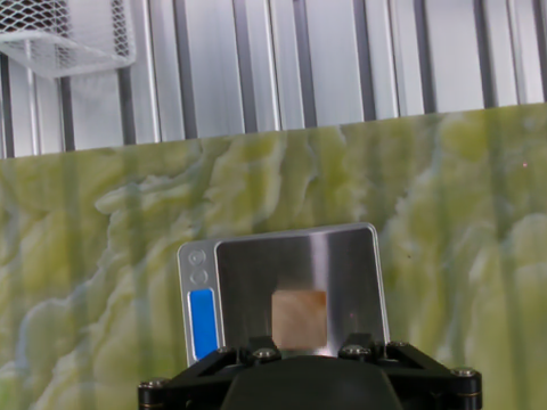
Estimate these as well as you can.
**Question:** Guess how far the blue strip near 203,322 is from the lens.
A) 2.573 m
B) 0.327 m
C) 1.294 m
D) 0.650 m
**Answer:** B) 0.327 m

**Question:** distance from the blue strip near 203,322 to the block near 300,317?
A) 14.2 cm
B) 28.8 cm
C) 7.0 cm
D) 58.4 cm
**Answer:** C) 7.0 cm

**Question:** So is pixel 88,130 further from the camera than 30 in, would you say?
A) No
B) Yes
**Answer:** A) No

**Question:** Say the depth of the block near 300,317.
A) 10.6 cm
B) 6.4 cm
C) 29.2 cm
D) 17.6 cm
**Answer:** C) 29.2 cm

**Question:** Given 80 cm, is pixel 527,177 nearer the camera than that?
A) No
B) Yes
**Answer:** B) Yes

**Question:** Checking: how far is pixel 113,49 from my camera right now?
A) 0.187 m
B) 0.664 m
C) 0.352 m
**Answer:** C) 0.352 m

